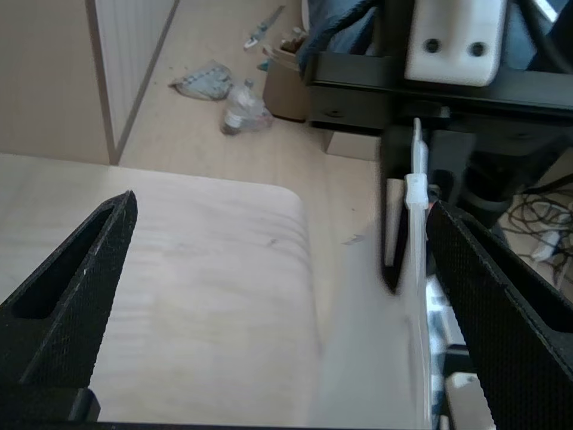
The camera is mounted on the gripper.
What depth does the camera see the point at (347, 169) at? (Unit: feet) Answer in JSON.

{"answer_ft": 4.8}

What depth does the camera see the point at (392, 220) at? (Unit: feet) Answer in JSON.

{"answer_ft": 0.6}

What depth does the camera see the point at (388, 240) at? (Unit: feet) Answer in JSON.

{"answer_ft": 0.6}

What depth does the camera see the point at (175, 158) at? (Unit: feet) Answer in JSON.

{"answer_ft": 4.4}

What depth does the camera see the point at (197, 60) at? (Unit: feet) Answer in JSON.

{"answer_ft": 5.6}

What depth does the camera see the point at (273, 88) at? (Unit: feet) Answer in JSON.

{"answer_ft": 4.8}

Could you estimate how far the point at (382, 334) is from the camera? (Unit: feet) Answer in JSON.

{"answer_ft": 0.5}

